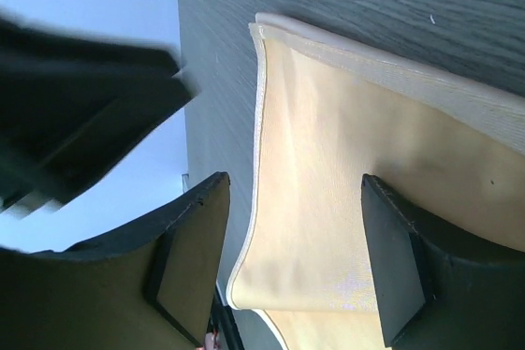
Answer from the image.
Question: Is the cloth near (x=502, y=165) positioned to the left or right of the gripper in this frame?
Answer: right

